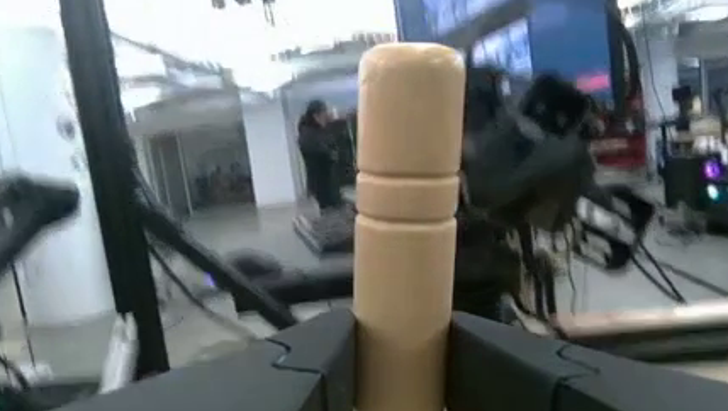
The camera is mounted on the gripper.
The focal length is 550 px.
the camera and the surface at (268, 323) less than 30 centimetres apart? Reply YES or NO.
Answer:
NO
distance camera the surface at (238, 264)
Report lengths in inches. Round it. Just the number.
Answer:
35
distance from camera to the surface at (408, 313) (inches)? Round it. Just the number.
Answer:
4
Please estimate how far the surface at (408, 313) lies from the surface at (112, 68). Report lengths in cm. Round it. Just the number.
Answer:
56
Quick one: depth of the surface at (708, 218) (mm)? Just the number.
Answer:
4643
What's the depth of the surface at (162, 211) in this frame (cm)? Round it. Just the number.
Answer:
57
